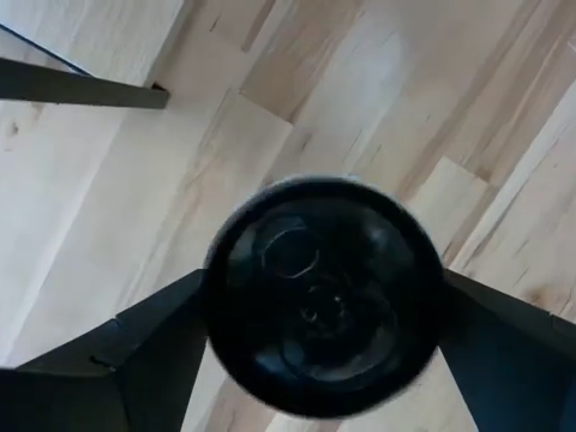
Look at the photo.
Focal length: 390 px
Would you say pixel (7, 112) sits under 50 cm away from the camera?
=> Yep.
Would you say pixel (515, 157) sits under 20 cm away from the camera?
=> Nope.
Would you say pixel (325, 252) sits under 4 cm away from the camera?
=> Nope.
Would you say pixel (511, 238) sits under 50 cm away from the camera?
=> Yep.
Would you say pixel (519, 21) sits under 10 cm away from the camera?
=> Nope.
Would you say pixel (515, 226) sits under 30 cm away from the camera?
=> Yep.
